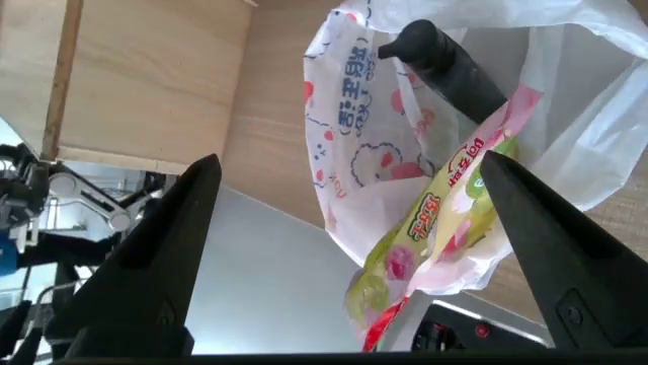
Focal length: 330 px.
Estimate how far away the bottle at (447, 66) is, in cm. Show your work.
Actual span ≈ 3.7 cm
Edges: (432, 89), (461, 47)
Span in the image = √((461 − 432)² + (89 − 47)²) = 51 px
Distance from the camera = focal length × actual span ÷ span in the image = 330 × 3.7 ÷ 51 = 23.9 cm
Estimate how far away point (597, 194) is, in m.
0.216
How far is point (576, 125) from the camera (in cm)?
24.3
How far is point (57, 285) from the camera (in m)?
2.206
